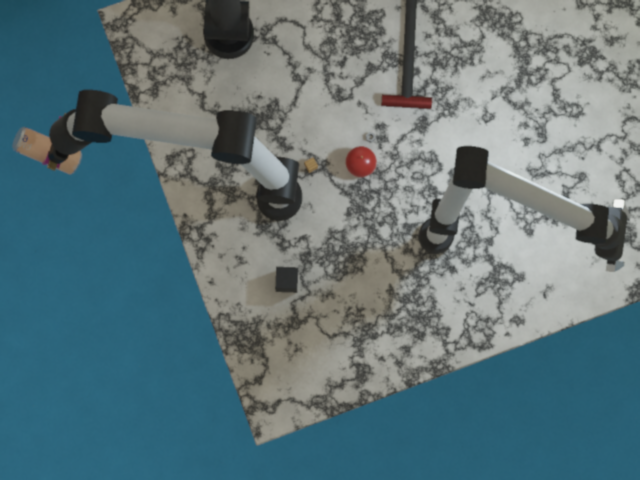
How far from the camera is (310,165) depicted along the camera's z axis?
3116mm

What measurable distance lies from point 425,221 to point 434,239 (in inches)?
2.41

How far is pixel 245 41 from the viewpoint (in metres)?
3.158

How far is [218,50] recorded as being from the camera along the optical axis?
315.3 cm

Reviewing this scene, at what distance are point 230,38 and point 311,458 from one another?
1141mm

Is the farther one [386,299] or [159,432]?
[159,432]

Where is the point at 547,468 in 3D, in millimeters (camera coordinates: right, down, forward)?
(576, 578, 3648)

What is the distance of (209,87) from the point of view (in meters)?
3.171

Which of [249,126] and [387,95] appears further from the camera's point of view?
[387,95]

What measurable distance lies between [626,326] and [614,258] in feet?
3.170

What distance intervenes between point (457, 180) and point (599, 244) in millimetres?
400

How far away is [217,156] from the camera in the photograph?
8.781 ft

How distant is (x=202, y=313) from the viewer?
12.185ft

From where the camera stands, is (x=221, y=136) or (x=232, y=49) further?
(x=232, y=49)

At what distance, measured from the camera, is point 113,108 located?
2715mm

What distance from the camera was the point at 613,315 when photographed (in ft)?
12.248

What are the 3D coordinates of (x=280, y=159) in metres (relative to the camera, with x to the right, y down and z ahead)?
(-0.080, -0.164, 2.937)
